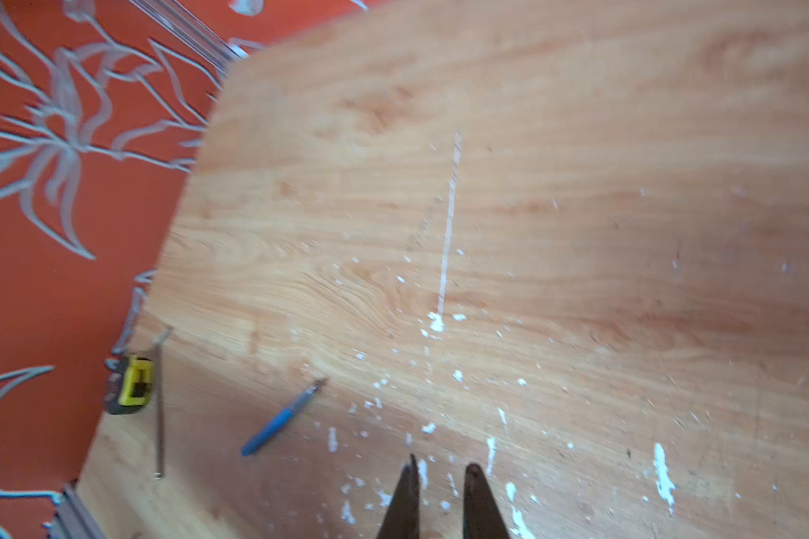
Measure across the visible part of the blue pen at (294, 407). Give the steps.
Real size: about 11.7 cm
Edges: (242, 455), (325, 380)
Size in pixels = sqrt((325 - 242)^2 + (455 - 380)^2) = 112 px
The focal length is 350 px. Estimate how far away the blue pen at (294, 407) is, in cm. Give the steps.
Depth = focal length * real size / size in pixels = 350 * 11.7 / 112 = 36.6 cm
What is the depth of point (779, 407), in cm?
18.1
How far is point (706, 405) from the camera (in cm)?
19.5
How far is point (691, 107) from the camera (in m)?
0.238
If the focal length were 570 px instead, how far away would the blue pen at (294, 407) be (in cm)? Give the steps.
Depth = focal length * real size / size in pixels = 570 * 11.7 / 112 = 59.5 cm
